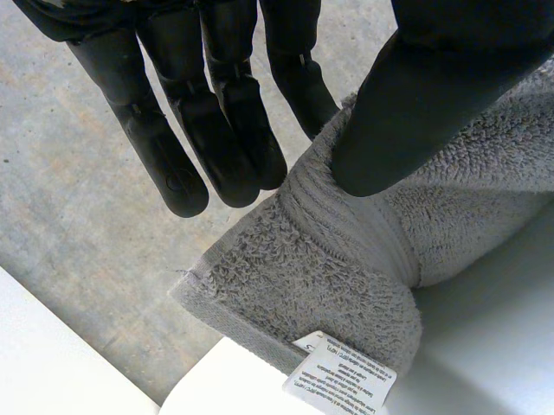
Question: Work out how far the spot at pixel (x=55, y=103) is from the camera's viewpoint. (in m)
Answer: 0.559 m

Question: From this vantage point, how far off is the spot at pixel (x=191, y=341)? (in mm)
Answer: 614 mm

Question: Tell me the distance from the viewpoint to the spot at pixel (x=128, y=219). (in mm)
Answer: 587 mm

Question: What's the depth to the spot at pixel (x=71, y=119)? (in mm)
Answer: 564 mm

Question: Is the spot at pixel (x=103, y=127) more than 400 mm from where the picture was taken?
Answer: yes

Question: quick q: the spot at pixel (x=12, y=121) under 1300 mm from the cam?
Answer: yes

